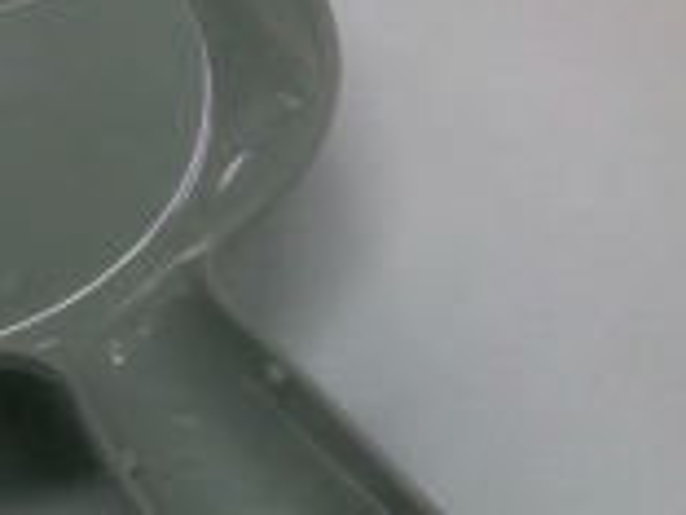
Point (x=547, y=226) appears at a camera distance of 0.204 meters.
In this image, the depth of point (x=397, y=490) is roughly 0.117 meters.
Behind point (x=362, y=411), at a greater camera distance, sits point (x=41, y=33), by 0.042 meters.
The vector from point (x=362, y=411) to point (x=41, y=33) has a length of 0.113 meters.
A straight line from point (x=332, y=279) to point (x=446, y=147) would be 0.048 meters long.
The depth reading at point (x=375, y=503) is 0.117 meters.
